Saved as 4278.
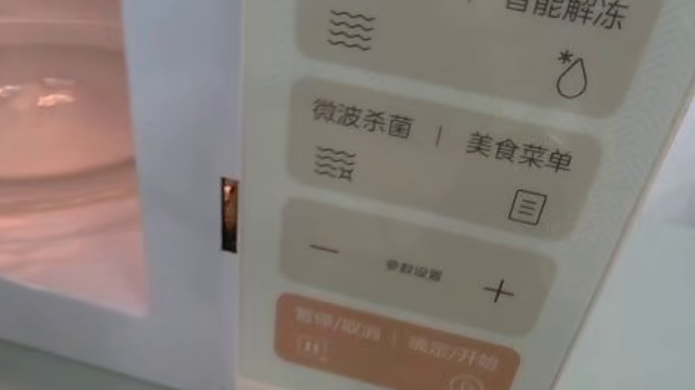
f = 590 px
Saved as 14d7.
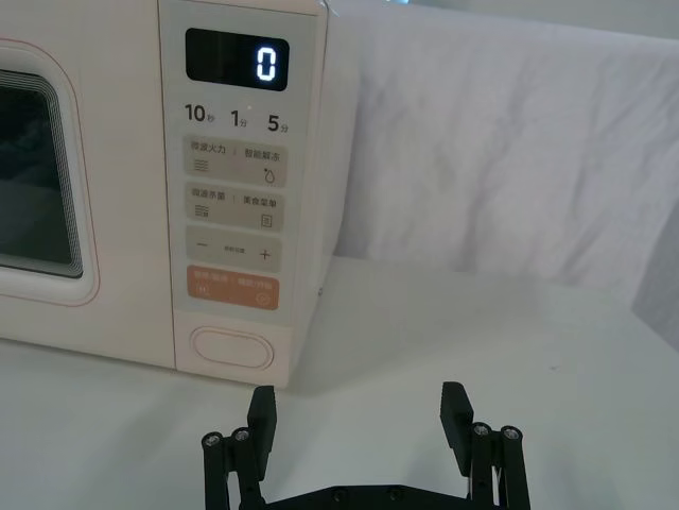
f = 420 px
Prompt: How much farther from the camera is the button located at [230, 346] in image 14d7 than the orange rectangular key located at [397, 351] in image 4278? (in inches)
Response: 5.4 inches

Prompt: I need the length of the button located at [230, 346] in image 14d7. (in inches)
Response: Around 2.2 inches

